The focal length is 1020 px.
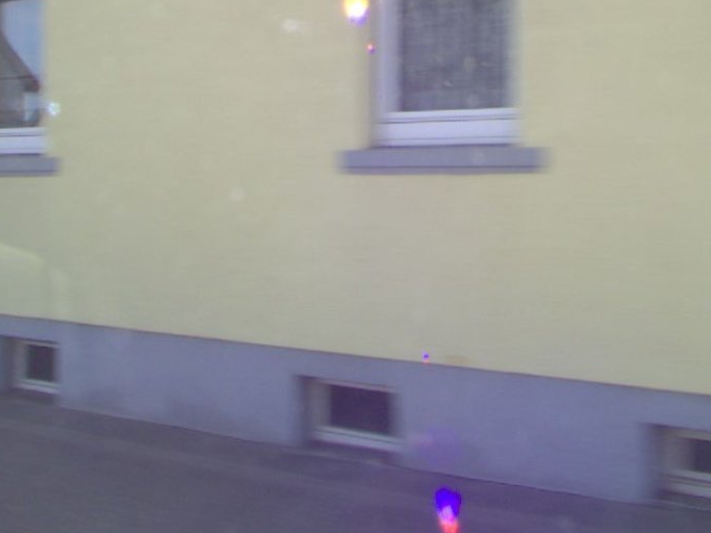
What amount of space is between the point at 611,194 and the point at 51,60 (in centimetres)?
399

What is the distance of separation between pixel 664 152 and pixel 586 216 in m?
0.46

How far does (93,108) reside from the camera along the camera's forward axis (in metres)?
6.62

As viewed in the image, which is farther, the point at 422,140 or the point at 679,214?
the point at 422,140

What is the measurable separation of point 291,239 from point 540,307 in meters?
1.55

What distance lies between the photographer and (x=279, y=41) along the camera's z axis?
5674 millimetres

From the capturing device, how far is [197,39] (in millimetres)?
6046

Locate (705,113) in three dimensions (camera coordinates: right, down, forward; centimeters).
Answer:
(152, -64, 436)

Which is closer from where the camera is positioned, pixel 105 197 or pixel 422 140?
pixel 422 140

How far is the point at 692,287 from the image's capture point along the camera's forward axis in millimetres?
4432

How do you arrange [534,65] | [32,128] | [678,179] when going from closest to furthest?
[678,179] < [534,65] < [32,128]

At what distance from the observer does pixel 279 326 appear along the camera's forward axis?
579cm

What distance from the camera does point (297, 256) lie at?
5.70 m

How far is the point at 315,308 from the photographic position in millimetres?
5636

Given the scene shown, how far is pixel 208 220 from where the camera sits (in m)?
6.08

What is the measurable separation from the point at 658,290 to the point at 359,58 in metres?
1.97

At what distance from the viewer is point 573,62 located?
4.68m

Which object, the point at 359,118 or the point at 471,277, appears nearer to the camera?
the point at 471,277

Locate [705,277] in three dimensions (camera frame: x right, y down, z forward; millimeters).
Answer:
(1519, 44, 4402)

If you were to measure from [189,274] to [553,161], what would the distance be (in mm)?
2445

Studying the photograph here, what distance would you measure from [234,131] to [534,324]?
2117 mm

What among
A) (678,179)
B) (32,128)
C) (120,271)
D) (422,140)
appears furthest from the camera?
(32,128)

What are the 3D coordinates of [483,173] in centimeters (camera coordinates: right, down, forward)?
(63, -44, 496)
